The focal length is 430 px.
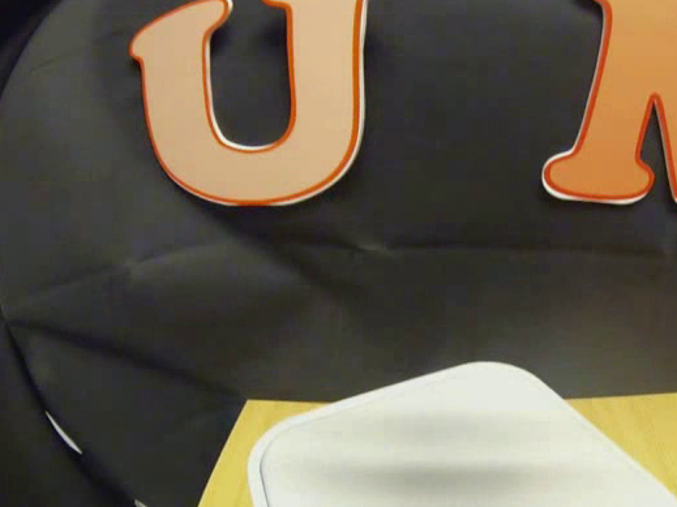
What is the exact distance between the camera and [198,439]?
0.72 m

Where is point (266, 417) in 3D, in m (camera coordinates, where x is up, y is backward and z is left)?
(-0.313, -0.697, 0.146)

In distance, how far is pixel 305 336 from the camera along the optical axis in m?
0.57

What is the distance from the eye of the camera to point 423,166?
15.82 inches

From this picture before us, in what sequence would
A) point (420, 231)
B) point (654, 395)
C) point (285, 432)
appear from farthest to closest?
point (654, 395), point (420, 231), point (285, 432)

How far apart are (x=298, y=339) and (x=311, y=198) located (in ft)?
0.78

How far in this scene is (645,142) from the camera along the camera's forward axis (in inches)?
12.90

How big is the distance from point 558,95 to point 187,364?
0.64m

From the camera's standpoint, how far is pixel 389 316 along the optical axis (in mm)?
518

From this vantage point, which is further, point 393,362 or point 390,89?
point 393,362

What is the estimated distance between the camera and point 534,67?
327mm

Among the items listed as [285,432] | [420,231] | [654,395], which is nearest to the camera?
[285,432]

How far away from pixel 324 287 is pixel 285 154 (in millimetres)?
191

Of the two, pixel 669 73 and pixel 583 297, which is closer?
pixel 669 73

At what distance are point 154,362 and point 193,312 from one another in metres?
0.15

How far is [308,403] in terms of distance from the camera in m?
0.68

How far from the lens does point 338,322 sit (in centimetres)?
54.2

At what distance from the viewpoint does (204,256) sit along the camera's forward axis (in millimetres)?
520

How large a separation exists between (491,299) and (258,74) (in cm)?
39.6

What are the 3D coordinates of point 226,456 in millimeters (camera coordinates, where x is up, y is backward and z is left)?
(-354, -617, 218)

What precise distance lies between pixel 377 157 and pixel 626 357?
1.581 feet

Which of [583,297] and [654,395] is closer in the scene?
[583,297]

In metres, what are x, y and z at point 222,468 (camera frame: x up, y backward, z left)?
(-0.364, -0.592, 0.223)
